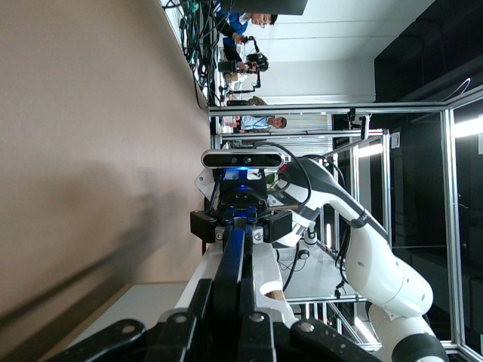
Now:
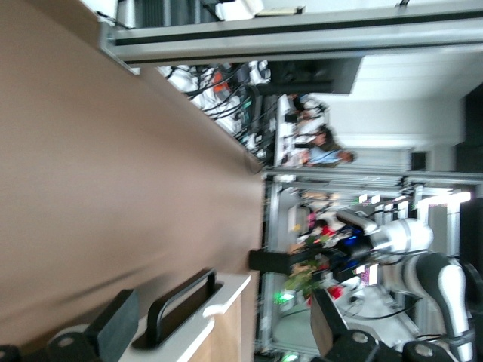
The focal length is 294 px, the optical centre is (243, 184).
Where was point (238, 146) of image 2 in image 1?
[188, 67]
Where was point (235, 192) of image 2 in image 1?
[188, 119]
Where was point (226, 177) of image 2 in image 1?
[179, 94]
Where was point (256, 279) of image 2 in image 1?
hidden
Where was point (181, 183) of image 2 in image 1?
[134, 65]
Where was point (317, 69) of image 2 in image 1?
out of view
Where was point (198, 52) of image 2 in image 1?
out of view
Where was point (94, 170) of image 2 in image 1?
out of view
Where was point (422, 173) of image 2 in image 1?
[367, 104]
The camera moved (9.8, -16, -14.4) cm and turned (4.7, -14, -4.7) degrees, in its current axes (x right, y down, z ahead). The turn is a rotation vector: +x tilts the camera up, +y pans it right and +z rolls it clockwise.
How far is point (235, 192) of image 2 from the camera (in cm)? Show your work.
In image 1: (188, 119)
Lens distortion: small
Corrected for the turn = (188, 119) rotated by (-4.7, 14, 4.7) degrees = (265, 143)
Shift in y = 143 - 192 = -49 px
Pixels from centre = 143 - 184 = -41 px
Depth = (focal length · move down - pixels from centre · move ahead) / shift = (294 · (-16) - (-41) · (-14.4)) / (-49) = (-4704 - 590.4) / (-49) = -5294.4 / (-49) = 108.0 cm
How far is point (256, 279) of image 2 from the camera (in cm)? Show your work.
In image 1: hidden, so can't triangulate
Estimated depth ≈ 154.8 cm
